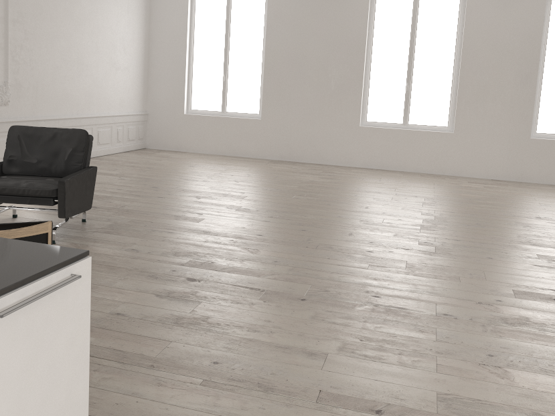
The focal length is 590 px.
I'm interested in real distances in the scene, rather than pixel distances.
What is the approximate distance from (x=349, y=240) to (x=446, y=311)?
1.89 metres

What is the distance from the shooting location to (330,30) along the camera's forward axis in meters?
11.6

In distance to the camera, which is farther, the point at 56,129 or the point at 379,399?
the point at 56,129

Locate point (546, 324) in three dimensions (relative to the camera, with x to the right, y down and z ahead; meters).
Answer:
(1.80, 0.77, 4.12)

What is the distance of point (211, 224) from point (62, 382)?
4.39m

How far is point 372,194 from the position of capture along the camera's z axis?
885 centimetres

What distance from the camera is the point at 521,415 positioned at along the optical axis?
2.93 metres

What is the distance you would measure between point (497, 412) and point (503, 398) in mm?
162

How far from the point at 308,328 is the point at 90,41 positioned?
8.44 metres

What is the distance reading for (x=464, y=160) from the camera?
11.4m

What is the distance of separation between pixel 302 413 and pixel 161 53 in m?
11.0

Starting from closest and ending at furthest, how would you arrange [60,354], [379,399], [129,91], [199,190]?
[60,354]
[379,399]
[199,190]
[129,91]

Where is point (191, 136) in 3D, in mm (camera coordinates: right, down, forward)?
(-1865, -1550, 12732)

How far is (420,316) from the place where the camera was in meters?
4.10

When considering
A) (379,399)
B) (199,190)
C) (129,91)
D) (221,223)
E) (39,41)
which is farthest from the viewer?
(129,91)

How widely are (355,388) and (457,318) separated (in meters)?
1.34

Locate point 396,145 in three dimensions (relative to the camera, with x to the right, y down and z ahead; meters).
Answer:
(2.34, -1.24, 11.69)

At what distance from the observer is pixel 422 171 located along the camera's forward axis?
11.7m

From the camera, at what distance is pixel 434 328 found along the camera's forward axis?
3.91 metres

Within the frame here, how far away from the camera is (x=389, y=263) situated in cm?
529

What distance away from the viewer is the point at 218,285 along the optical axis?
4418 millimetres

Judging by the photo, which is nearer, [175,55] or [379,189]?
[379,189]

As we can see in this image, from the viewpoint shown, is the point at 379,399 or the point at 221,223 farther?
the point at 221,223
